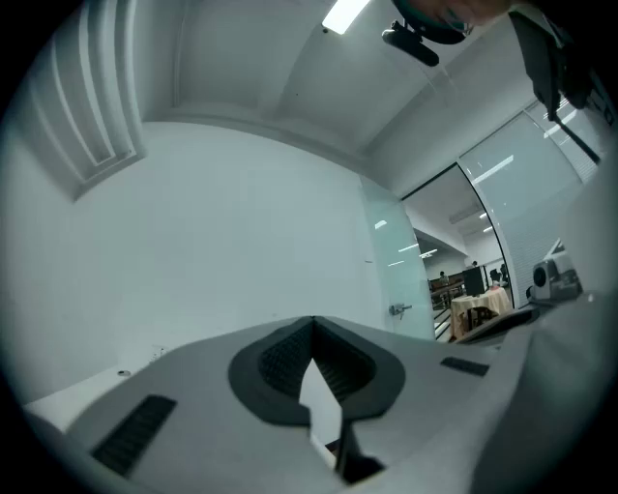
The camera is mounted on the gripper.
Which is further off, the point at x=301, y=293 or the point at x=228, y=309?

The point at x=301, y=293

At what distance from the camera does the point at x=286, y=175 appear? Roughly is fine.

101 centimeters

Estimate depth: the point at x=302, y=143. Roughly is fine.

159 centimeters

